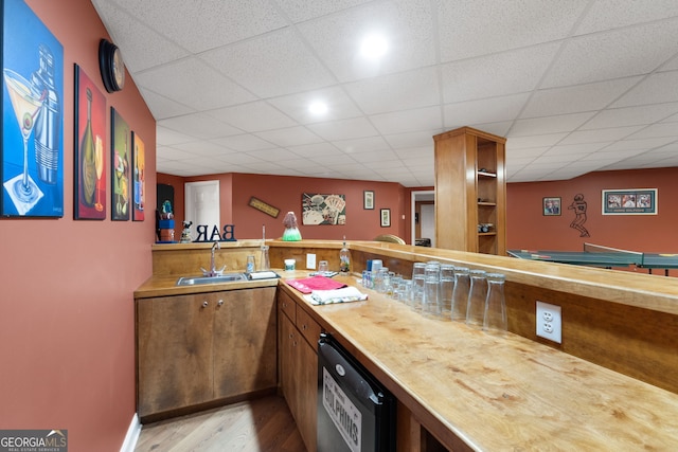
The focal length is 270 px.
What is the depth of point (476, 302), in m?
1.146
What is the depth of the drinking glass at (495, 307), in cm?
106.8
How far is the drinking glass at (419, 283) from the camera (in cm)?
138.8
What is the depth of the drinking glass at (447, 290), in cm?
127.0
